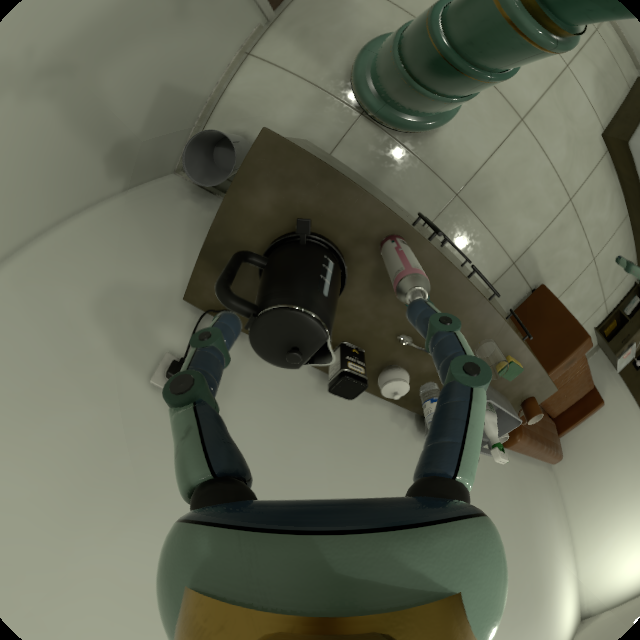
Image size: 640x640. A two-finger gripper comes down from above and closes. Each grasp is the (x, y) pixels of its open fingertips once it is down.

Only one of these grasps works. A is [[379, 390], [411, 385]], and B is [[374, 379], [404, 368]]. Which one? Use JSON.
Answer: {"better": "A", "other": "slips"}

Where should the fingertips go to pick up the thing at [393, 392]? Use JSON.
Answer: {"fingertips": [[378, 389], [411, 383]]}

